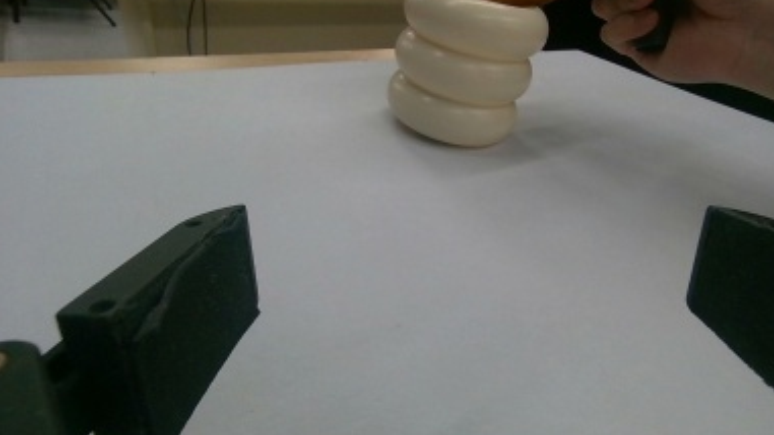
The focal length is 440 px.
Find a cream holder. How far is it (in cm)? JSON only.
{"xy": [470, 39], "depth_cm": 28.2}
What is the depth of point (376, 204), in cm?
24.8
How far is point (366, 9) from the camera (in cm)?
152.6
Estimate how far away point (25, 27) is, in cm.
232.8
